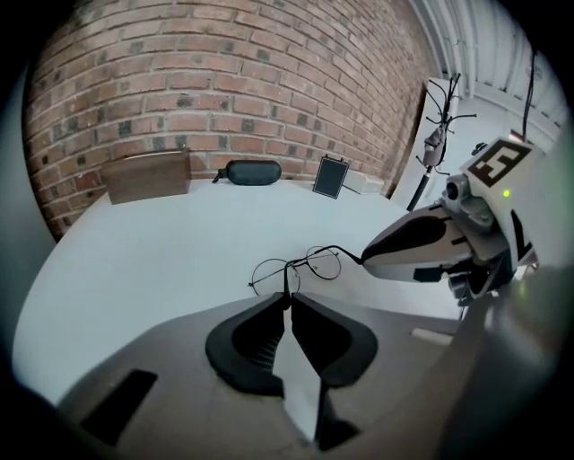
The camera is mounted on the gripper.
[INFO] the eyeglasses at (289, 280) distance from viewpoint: 15.9 cm.
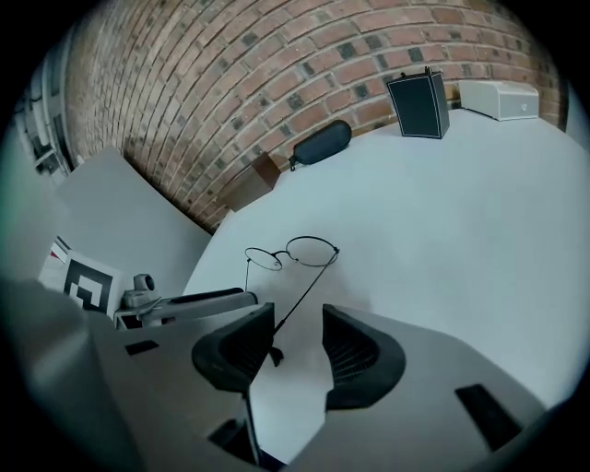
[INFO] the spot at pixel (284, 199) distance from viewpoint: 32.8 cm.
